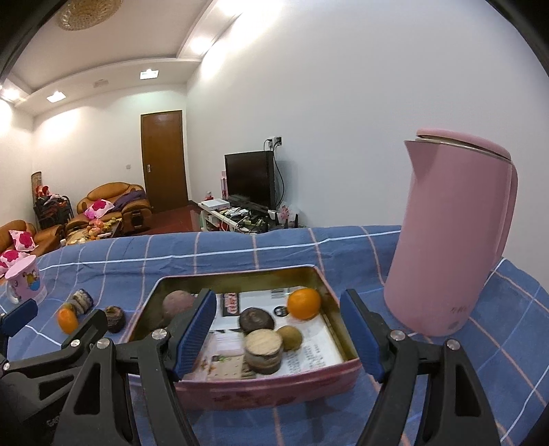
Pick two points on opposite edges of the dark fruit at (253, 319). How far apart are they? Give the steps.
Physical size ≈ 3.4 cm
Opposite edges: (239, 322), (272, 316)
Apparent size = √((272 - 239)² + (322 - 316)²) = 34 px
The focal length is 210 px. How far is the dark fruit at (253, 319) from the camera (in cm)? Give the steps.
Depth = focal length · physical size / apparent size = 210 · 3.4 / 34 = 21.0 cm
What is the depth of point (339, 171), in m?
1.183
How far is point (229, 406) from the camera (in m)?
0.124
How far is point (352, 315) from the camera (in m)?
0.093
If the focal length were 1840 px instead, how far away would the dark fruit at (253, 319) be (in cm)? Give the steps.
Depth = focal length · physical size / apparent size = 1840 · 3.4 / 34 = 184.0 cm
